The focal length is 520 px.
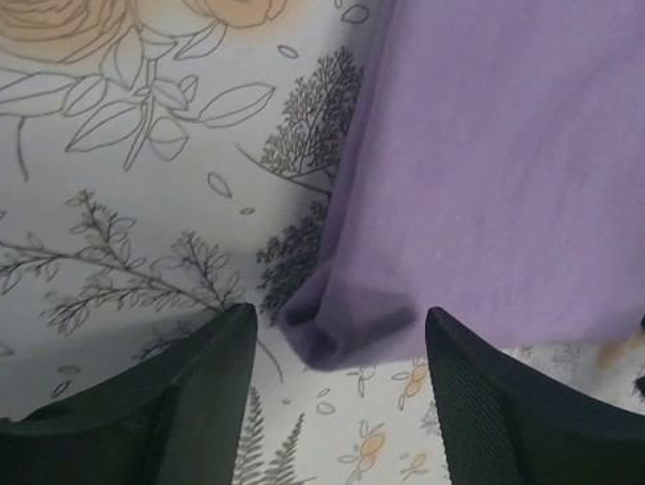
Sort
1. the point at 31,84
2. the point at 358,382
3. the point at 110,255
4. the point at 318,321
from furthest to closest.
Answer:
1. the point at 358,382
2. the point at 318,321
3. the point at 110,255
4. the point at 31,84

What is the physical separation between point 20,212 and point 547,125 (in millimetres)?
158

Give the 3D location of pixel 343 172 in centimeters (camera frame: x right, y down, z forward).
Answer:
(0.6, -1.9, 14.4)

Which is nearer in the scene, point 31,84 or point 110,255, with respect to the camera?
point 31,84

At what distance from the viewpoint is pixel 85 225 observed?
117mm

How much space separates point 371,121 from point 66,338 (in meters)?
0.092

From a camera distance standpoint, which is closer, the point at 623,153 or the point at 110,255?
the point at 110,255

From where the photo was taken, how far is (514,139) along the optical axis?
0.167 m

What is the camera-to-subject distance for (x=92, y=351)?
0.129 m

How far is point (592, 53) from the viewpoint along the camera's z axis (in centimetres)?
17.5

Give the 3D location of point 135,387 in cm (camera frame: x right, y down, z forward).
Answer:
(-3.1, 2.4, 8.5)

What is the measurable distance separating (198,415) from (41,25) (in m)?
0.078

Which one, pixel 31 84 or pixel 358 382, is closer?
pixel 31 84

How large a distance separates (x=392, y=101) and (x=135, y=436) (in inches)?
3.91

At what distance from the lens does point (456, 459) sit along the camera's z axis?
0.348ft

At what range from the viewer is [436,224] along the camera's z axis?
0.516 ft

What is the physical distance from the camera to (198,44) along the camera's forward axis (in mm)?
116

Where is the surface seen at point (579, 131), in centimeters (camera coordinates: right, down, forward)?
(9.4, -4.0, 18.7)

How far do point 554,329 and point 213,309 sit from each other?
0.500 ft

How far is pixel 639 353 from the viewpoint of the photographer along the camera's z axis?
37.4 centimetres

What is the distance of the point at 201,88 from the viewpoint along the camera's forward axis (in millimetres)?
120

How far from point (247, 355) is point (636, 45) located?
6.96 inches

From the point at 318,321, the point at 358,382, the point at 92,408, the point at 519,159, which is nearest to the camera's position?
the point at 92,408
